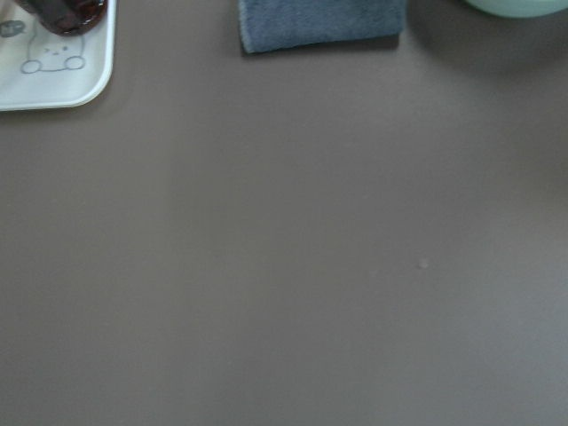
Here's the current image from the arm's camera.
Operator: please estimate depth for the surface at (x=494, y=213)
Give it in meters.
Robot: 0.289 meters.
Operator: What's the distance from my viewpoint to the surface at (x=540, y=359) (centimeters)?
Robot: 27.3 centimeters.
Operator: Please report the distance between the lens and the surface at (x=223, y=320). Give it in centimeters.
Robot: 30.6 centimeters.
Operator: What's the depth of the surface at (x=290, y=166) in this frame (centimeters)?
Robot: 31.3 centimeters.
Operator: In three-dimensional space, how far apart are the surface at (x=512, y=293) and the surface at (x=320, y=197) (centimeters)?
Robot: 14.8 centimeters.
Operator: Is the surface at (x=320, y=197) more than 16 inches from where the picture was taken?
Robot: No.
